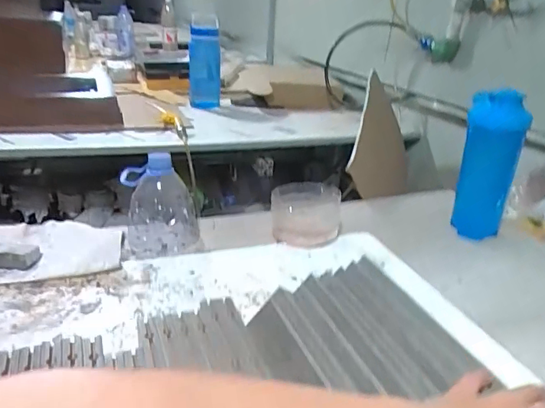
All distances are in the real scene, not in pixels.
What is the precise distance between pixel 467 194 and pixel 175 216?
45.4 centimetres

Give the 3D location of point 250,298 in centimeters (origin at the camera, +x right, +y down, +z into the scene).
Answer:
(-2.6, 11.4, 57.2)

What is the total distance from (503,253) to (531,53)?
0.624m

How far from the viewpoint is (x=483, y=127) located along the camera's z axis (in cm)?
70.8

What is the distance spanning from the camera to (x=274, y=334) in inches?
16.85

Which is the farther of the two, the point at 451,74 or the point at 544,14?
the point at 451,74

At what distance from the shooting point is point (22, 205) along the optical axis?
6.341ft

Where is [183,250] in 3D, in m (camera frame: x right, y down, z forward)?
(-0.129, 0.067, 0.682)

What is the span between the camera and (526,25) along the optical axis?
104.0 centimetres

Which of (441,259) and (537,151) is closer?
(441,259)

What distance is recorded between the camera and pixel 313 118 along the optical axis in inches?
63.53

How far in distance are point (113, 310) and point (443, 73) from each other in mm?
1089

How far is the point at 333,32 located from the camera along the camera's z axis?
2395 millimetres

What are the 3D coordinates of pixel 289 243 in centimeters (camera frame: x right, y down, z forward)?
(2.5, 5.8, 70.1)

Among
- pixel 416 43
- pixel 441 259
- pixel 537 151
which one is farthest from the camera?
pixel 416 43

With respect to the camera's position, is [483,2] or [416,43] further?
[416,43]

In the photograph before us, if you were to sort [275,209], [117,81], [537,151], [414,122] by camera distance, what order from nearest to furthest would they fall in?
[275,209], [537,151], [414,122], [117,81]

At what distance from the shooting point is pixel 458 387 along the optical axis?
356mm

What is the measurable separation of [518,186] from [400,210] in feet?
0.766

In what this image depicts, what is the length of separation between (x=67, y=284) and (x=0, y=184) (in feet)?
5.379

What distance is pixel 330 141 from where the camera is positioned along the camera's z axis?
56.99 inches

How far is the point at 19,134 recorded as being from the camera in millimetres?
1300

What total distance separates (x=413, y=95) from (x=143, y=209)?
3.221 ft
